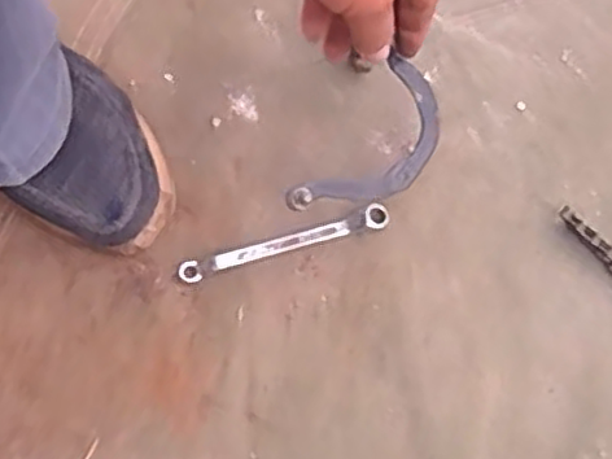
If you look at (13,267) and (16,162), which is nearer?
(16,162)

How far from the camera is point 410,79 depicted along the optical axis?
529mm

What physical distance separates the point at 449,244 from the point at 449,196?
0.033 metres

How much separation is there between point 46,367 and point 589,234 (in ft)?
1.184

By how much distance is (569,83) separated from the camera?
59.2cm

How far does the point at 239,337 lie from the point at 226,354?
14 millimetres

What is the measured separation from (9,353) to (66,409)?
0.176ft

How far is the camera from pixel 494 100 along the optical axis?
1.932 feet

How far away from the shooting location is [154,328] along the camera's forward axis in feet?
1.828

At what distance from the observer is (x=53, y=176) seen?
0.539 m

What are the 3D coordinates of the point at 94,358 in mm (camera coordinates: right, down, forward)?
(-134, 82, 548)

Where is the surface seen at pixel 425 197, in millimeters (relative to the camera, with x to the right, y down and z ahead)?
(80, -21, 570)

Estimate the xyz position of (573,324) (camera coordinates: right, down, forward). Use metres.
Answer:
(0.173, 0.062, 0.547)

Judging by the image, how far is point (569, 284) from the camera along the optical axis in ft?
1.815

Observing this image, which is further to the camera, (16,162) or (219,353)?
(219,353)

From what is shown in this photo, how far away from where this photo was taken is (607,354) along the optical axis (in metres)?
0.542

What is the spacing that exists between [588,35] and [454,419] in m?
0.285

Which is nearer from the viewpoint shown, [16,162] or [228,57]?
[16,162]

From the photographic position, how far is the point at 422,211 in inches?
22.34

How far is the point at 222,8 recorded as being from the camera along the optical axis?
605 millimetres

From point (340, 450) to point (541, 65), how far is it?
0.299m
